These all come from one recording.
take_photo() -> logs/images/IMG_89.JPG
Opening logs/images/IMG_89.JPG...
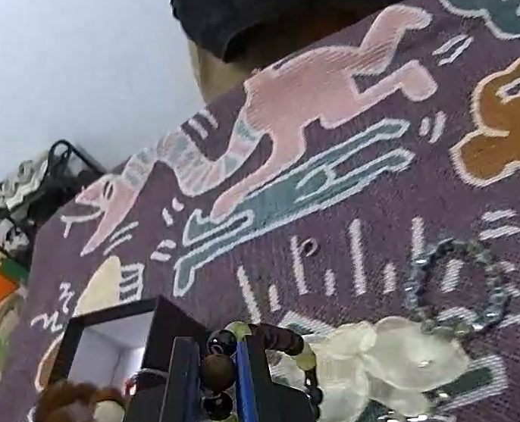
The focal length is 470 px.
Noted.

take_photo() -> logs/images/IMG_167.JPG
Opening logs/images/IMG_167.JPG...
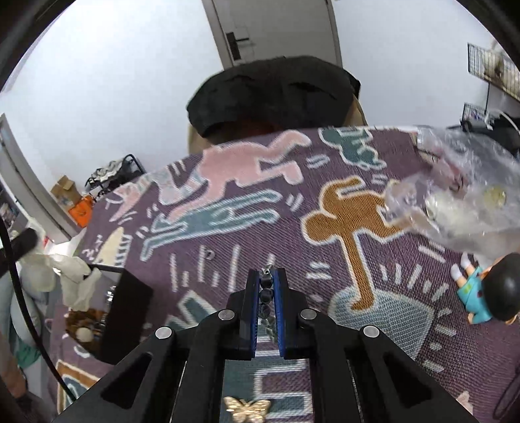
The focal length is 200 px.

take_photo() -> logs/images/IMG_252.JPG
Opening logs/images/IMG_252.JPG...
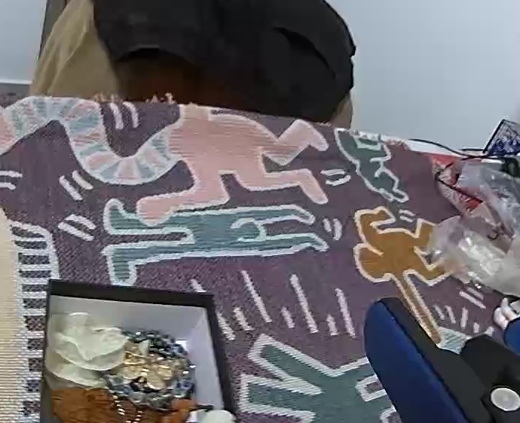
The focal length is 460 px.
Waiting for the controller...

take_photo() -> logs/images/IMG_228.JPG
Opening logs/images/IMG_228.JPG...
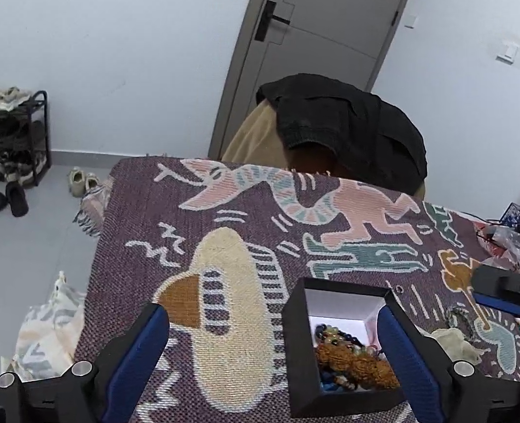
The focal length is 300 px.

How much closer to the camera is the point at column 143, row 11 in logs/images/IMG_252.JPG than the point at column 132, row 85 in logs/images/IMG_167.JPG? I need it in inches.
23 inches

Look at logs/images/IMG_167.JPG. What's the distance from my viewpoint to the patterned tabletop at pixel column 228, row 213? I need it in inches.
12 inches

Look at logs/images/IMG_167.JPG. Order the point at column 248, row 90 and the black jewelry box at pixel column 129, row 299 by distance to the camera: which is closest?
the black jewelry box at pixel column 129, row 299

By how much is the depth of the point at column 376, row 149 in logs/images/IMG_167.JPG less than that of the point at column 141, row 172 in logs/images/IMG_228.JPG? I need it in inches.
3 inches

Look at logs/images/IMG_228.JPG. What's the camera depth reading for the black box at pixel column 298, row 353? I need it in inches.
9 inches

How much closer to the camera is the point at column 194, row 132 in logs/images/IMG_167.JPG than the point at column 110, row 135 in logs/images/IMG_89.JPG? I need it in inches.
55 inches

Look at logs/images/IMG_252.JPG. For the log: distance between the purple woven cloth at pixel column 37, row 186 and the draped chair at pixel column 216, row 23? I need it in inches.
16 inches

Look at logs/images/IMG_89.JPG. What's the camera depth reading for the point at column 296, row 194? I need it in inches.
15 inches

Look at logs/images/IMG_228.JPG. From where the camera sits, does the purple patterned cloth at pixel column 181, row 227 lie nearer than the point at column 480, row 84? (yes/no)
yes

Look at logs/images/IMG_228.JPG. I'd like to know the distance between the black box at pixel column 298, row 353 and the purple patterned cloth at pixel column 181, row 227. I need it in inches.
8 inches

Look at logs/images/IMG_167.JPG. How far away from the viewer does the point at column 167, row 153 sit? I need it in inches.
65 inches

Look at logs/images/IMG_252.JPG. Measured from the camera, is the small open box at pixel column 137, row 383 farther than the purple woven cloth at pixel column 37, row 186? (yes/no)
no

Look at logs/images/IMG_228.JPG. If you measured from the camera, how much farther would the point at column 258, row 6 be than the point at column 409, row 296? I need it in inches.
36 inches

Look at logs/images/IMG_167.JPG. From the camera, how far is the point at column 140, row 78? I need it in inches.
45 inches

